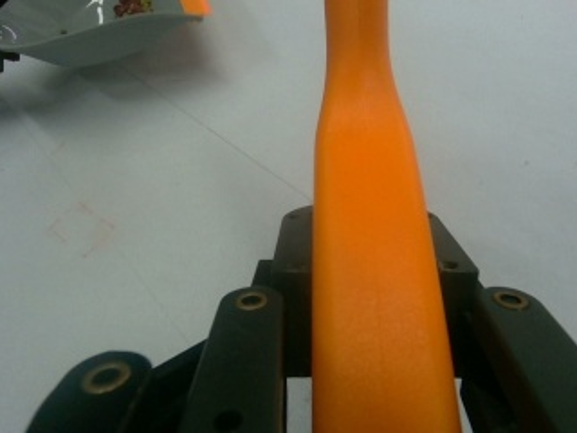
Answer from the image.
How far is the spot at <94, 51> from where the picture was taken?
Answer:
About 29.9 centimetres
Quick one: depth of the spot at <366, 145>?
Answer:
About 8.7 centimetres
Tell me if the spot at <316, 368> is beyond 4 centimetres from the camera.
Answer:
Yes
